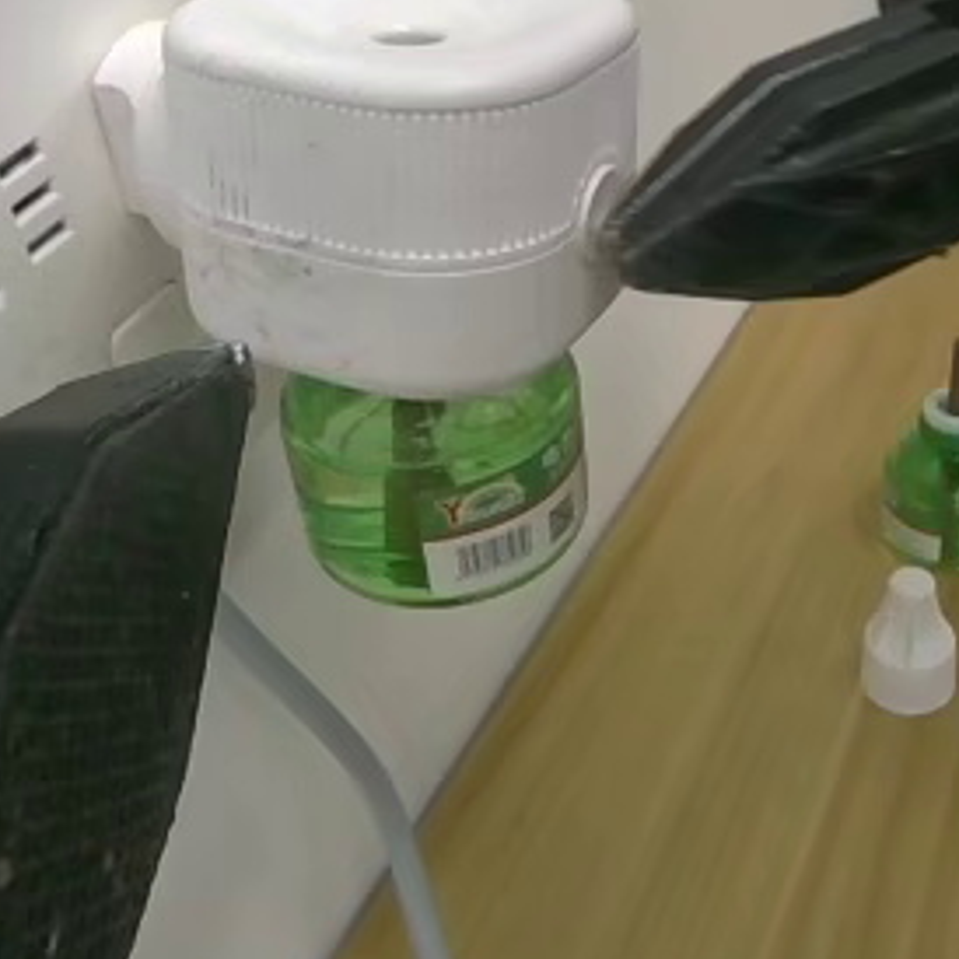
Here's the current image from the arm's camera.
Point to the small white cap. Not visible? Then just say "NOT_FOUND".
(904, 645)
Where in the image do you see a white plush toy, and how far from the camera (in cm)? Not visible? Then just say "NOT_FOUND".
NOT_FOUND
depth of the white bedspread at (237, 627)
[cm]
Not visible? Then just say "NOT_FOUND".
NOT_FOUND
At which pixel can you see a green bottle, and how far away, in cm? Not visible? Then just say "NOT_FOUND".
(435, 474), 18.6 centimeters
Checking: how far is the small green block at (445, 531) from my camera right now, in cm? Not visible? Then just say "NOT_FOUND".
NOT_FOUND
